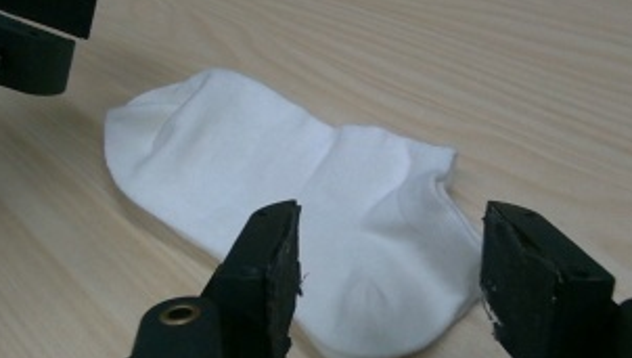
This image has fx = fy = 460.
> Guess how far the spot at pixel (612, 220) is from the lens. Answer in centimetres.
Around 17.0 centimetres
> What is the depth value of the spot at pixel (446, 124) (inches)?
Around 8.4 inches
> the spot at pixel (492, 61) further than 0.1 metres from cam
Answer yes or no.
Yes
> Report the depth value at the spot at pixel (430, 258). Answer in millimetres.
Around 161 millimetres
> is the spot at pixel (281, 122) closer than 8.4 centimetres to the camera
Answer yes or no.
No
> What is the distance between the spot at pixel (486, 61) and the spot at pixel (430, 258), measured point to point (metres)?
Around 0.128 metres
